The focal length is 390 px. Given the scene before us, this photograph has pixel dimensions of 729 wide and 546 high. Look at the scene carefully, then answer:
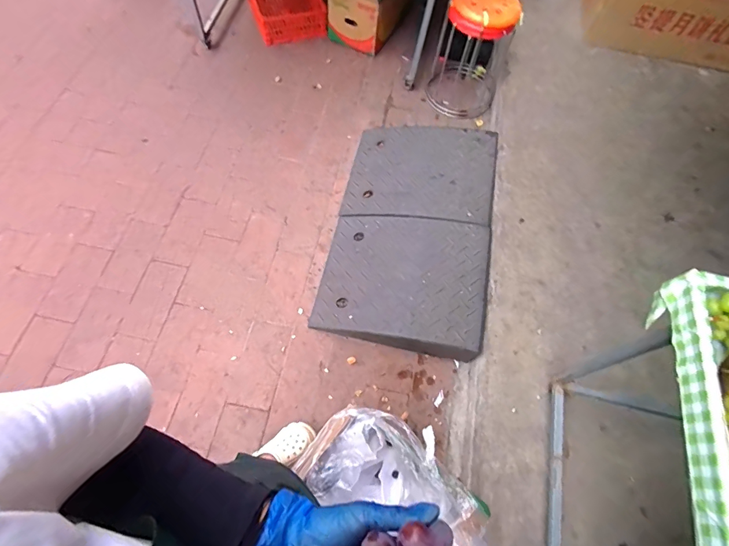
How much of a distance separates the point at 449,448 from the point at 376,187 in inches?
40.12

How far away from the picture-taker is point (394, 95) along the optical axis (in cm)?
196.7

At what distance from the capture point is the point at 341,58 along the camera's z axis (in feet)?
6.627

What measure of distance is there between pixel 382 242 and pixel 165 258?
2.697 ft

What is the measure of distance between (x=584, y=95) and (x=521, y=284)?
3.500 ft

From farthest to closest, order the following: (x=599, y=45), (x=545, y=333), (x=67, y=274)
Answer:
(x=599, y=45)
(x=67, y=274)
(x=545, y=333)

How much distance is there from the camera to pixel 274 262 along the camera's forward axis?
1536mm

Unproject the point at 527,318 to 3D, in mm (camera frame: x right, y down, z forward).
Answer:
(546, 154, 1318)

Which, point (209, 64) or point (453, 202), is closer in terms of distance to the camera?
point (453, 202)

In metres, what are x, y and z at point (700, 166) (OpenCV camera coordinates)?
(1.449, -0.460, 1.700)

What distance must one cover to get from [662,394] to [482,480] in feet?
1.882

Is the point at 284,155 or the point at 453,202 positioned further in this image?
the point at 284,155

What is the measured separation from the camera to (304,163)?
1.749m

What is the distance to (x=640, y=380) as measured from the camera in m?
1.164

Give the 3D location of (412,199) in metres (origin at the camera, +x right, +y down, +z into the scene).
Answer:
(0.191, -0.290, 1.564)

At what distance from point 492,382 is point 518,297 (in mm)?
316

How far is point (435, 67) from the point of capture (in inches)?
75.22

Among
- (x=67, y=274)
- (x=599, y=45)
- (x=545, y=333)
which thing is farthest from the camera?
(x=599, y=45)

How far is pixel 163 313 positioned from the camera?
140.8 centimetres

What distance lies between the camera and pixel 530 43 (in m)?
1.965

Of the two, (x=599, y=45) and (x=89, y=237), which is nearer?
(x=89, y=237)

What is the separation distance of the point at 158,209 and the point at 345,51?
1233mm

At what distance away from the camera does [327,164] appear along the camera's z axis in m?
1.747
